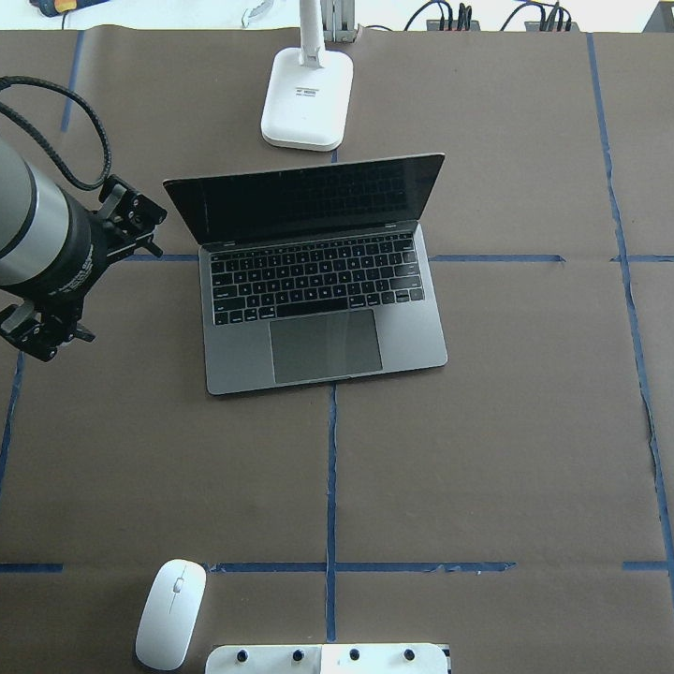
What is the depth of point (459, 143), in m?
0.969
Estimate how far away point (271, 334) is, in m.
0.850
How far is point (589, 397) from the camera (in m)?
0.829
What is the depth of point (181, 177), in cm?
92.1
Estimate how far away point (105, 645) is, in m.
0.724
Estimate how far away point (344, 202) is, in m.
0.900
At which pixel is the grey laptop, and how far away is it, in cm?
(258, 236), 89.5 cm
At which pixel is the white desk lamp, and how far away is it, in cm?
(306, 103), 96.5 cm
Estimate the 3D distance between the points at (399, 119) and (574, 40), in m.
0.320
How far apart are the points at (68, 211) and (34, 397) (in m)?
0.489
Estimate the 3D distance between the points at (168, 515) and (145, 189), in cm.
45.6
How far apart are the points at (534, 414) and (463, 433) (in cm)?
9.3
